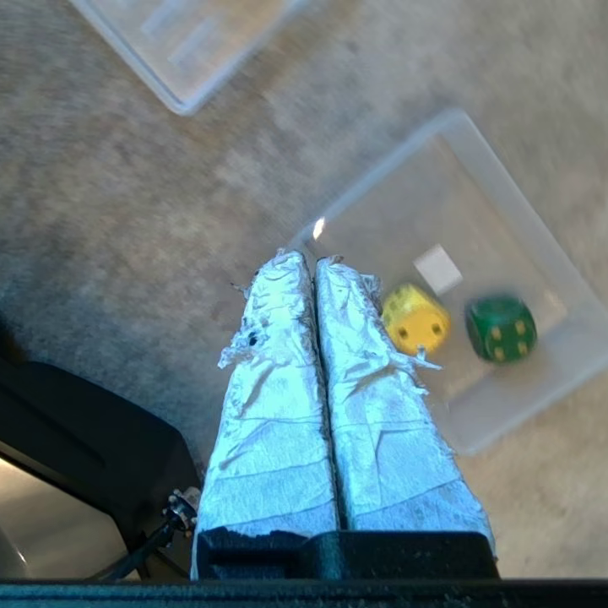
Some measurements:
* **the yellow die @ x=414, y=315 camera distance:** 48.4 centimetres.
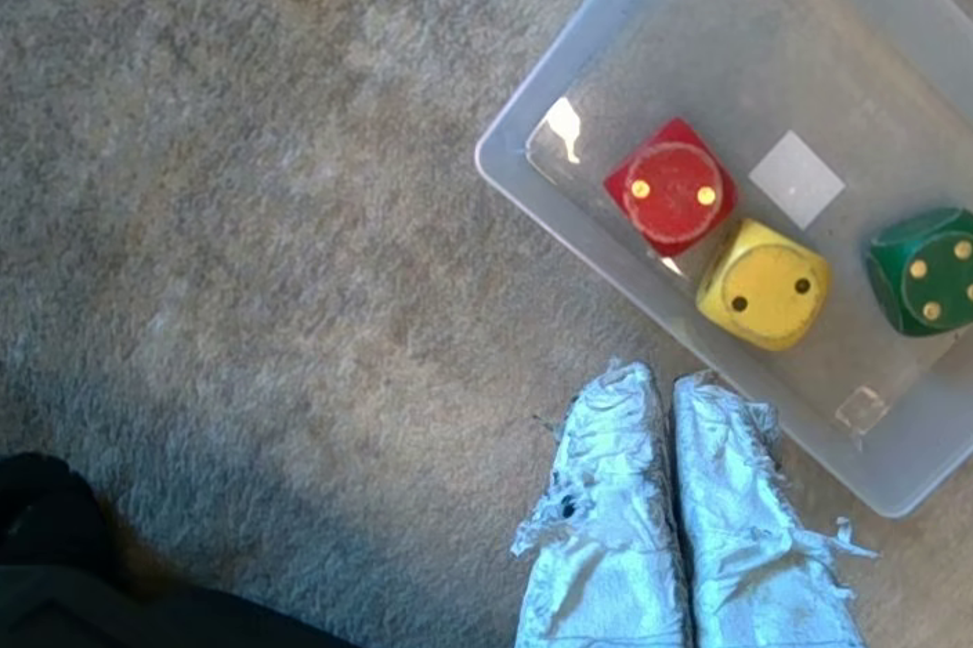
* **the green die @ x=930, y=254 camera distance:** 40.8 centimetres.
